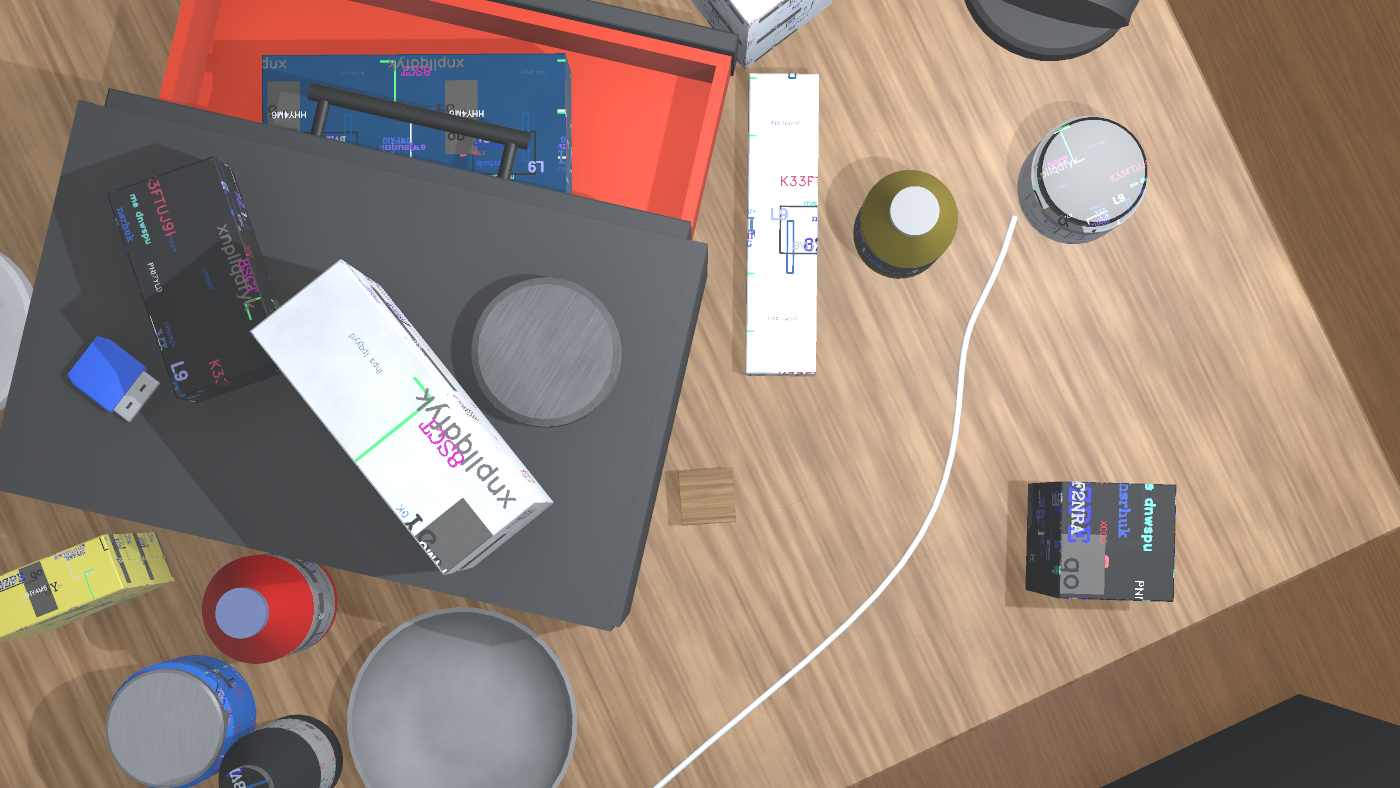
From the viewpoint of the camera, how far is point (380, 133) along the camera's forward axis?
6.284 ft

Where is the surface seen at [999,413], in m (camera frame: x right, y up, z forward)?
(0.198, -0.013, 2.007)

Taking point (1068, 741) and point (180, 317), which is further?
point (1068, 741)

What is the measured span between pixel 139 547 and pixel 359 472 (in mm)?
234

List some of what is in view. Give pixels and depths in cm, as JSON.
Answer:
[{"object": "plug", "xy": [113, 378], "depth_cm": 175.4}, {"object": "cube", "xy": [707, 496], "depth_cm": 197.0}]

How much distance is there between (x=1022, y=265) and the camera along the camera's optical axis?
2011 mm

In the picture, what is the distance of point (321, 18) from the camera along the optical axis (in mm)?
2006

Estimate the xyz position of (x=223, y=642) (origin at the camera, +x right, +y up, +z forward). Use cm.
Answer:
(-29.0, -15.1, 184.8)

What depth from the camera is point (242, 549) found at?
78.94 inches

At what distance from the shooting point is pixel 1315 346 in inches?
79.08

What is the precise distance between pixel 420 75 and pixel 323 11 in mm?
126

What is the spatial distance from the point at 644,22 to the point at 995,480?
0.384m

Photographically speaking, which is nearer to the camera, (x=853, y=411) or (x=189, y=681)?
(x=189, y=681)

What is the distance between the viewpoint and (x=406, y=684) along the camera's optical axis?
1995 mm

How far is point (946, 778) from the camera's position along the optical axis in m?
2.857

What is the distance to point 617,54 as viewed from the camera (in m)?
1.970

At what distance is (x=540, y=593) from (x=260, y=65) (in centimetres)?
45.8
